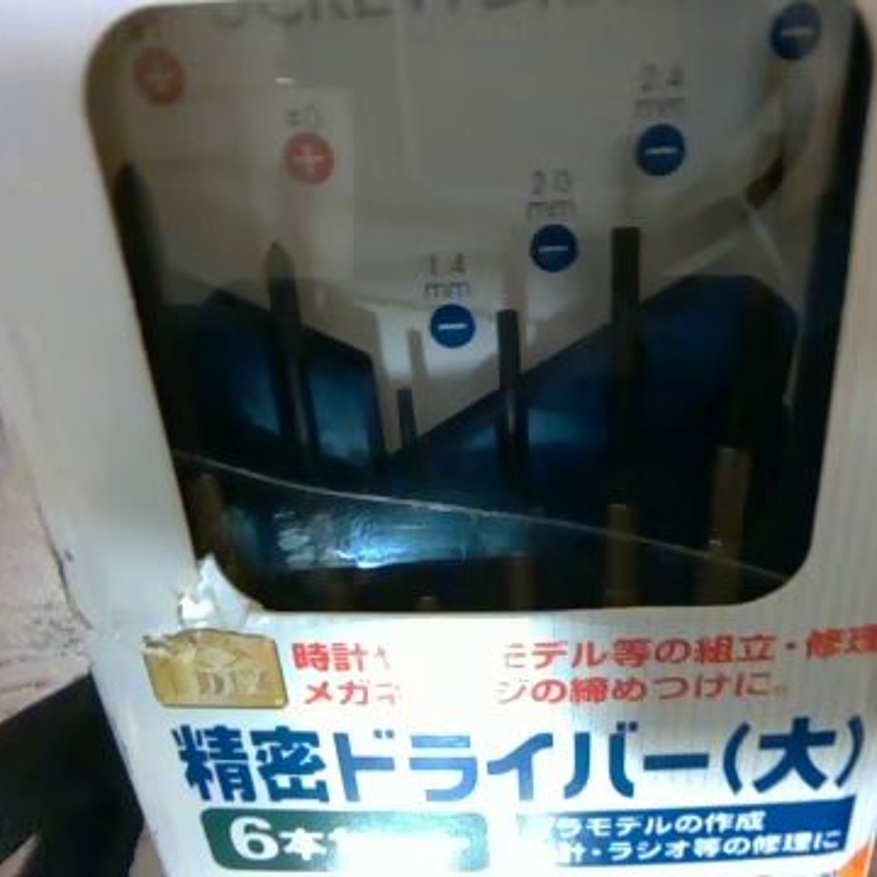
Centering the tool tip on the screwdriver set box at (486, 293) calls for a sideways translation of 1mm left.
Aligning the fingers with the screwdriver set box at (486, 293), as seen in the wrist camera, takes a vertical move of 53mm up.
